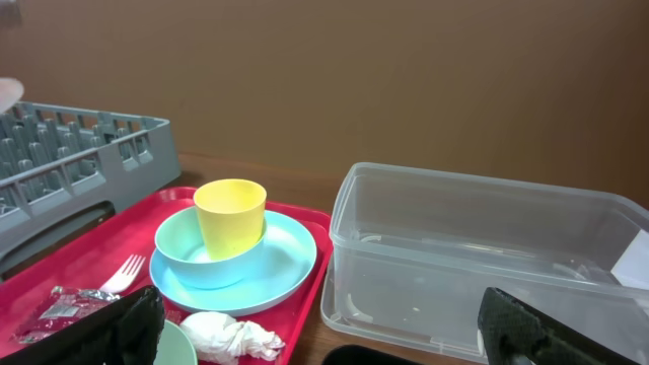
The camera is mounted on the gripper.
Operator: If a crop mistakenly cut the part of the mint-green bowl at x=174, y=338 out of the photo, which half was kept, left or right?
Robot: Right.
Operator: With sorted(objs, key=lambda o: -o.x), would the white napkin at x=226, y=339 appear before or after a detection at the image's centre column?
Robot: After.
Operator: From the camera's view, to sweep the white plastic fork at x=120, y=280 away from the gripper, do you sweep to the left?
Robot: Yes.
